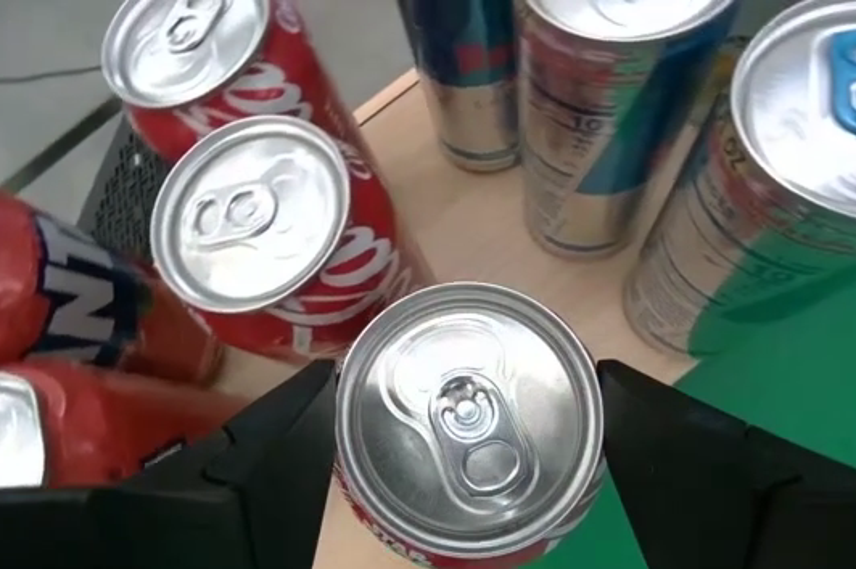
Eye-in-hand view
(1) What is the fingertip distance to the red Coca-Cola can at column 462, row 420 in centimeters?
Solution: 0.9 cm
